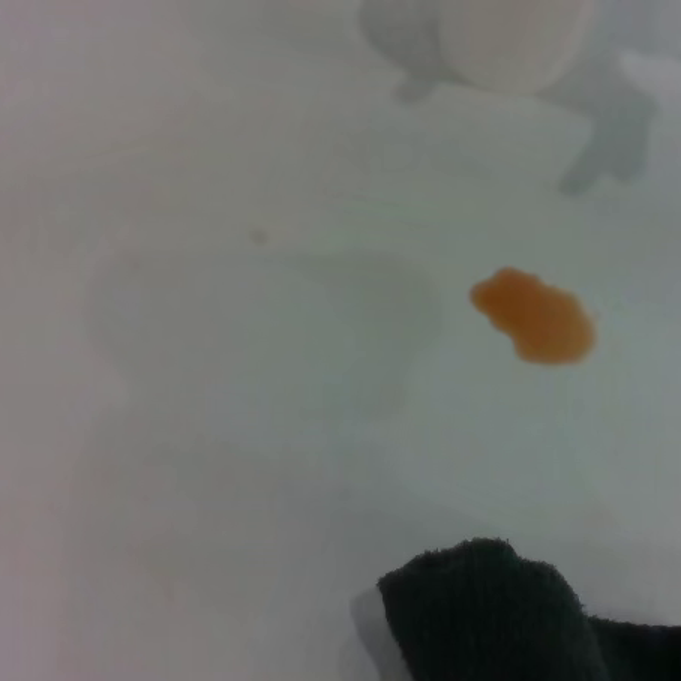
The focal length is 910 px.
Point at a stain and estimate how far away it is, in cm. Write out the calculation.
Pixel: (534, 315)
Edges: (498, 272), (579, 361)
Size in pixels = √((579 - 498)² + (361 - 272)²) = 120 px
Physical size ≈ 4.1 cm
Distance from the camera = focal length · physical size / size in pixels = 910 · 4.1 / 120 = 31.1 cm
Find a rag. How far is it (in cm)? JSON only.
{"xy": [537, 639], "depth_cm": 20.2}
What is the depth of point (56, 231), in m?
0.279
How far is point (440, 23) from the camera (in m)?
0.353
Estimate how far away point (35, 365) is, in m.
0.252
